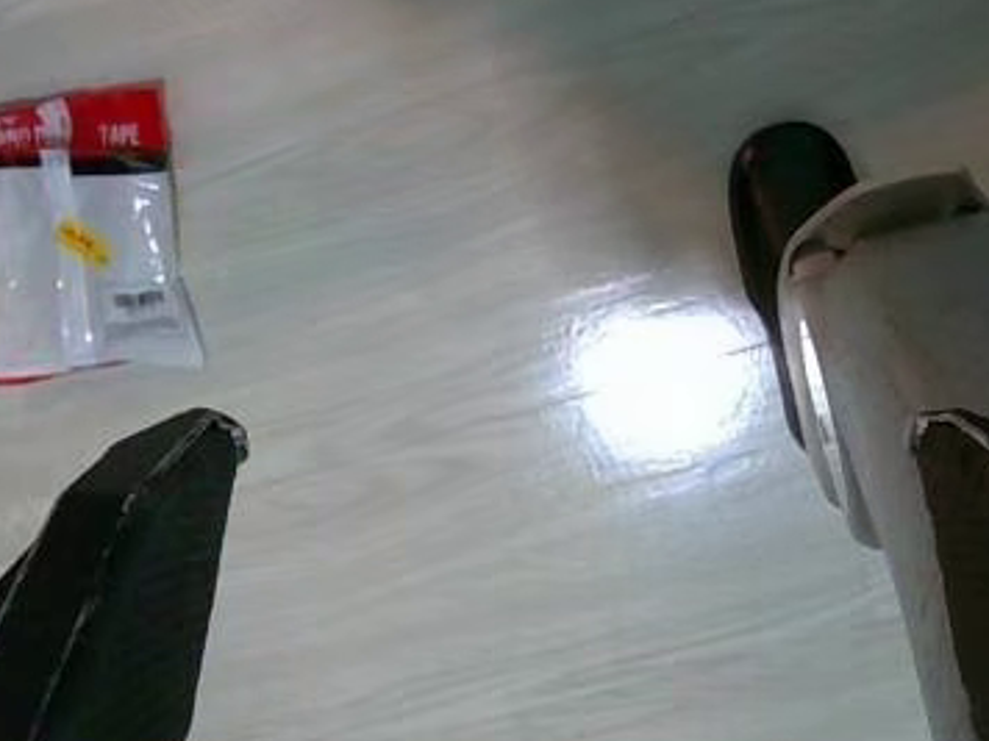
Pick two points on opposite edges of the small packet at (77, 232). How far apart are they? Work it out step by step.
True span ≈ 15.5 cm
Opposite edges: (61, 95), (94, 365)
Span in the image = sqrt((94 - 61)^2 + (365 - 95)^2) = 272 px
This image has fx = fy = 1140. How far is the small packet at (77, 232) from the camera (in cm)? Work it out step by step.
Depth = focal length * true span / span in the image = 1140 * 15.5 / 272 = 65.0 cm
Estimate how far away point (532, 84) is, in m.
0.61
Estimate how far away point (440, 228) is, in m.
0.63
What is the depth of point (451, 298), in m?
0.64
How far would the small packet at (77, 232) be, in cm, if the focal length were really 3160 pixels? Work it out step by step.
Depth = focal length * true span / span in the image = 3160 * 15.5 / 272 = 180.1 cm
